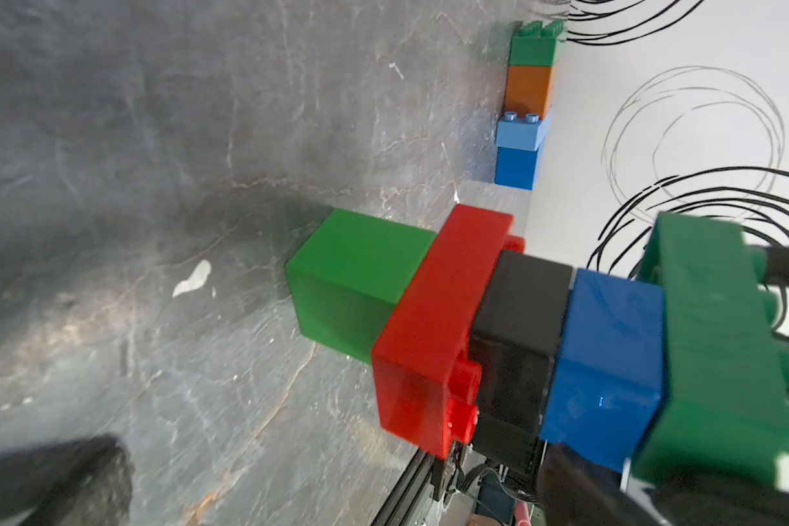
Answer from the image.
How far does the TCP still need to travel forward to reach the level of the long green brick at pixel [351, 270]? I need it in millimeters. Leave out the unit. 45
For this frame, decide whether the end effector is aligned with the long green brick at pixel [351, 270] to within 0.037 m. yes
